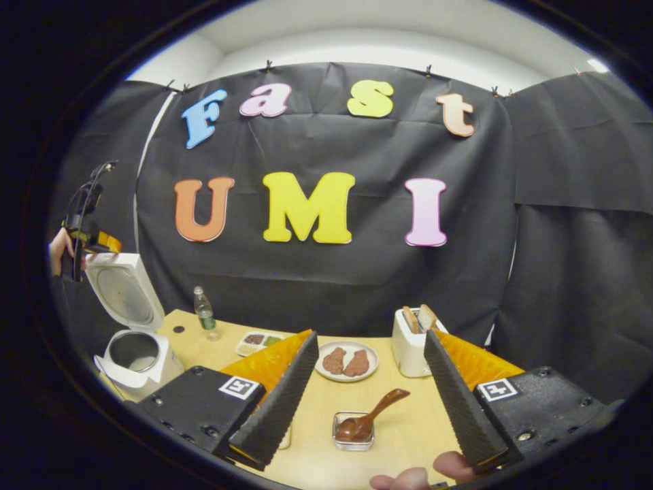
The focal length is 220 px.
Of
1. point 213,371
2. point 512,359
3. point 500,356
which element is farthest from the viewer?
point 500,356

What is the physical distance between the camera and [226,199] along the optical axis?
85.0cm

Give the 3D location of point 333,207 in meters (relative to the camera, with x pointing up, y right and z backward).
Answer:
(0.163, 0.025, -0.834)

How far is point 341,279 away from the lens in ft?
2.79

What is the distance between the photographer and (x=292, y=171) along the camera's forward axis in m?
0.83

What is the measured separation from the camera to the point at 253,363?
0.10 metres

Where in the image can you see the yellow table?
(408, 429)

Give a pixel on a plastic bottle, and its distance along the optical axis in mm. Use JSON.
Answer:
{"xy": [205, 313], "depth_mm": 622}

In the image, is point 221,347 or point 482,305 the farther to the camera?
point 482,305

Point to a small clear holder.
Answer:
[353, 439]

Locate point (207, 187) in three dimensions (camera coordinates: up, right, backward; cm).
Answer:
(28.6, -54.7, -84.4)

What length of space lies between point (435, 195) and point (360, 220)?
1.094 ft

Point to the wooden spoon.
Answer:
[375,412]

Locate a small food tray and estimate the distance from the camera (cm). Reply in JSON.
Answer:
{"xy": [258, 341], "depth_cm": 66.1}

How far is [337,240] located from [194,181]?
73.0 cm

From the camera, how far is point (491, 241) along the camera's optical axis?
75.6cm

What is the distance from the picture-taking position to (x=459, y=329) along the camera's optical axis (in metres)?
0.81

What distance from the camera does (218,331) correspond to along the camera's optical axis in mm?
718

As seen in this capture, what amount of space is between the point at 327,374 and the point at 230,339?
392 millimetres

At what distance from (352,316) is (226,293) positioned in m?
0.56

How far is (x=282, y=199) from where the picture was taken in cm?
84.3

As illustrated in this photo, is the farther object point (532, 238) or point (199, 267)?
point (199, 267)

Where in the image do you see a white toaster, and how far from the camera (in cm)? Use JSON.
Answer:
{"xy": [411, 347], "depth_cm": 45.3}
